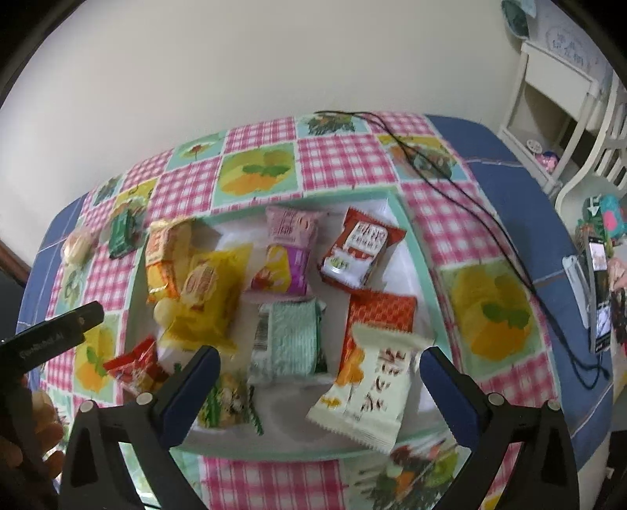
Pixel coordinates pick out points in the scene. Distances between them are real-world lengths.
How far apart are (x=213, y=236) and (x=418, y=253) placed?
0.713 feet

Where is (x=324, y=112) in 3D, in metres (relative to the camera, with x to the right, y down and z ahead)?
(0.012, -0.304, 0.374)

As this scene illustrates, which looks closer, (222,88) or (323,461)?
(323,461)

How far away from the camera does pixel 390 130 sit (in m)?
0.34

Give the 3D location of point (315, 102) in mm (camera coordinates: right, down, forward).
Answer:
(-4, -324, 367)

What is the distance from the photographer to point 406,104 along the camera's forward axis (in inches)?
14.62

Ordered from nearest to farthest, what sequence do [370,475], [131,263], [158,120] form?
[370,475] → [131,263] → [158,120]

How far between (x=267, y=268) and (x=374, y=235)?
99 millimetres

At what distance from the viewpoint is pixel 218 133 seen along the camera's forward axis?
1.229ft

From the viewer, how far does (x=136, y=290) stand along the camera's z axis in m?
0.21

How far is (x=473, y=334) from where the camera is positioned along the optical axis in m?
0.19

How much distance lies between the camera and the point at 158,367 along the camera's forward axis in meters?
0.16

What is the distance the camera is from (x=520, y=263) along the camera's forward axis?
0.710 feet

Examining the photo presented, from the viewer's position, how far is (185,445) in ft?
0.49

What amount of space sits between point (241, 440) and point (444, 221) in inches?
12.11

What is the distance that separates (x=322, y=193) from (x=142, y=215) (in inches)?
11.05

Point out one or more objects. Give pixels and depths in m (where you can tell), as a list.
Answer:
- stand [576, 288]
- black cable [470, 204]
- teal-rimmed tray [421, 271]: 0.200 m

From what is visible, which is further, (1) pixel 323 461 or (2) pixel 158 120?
(2) pixel 158 120
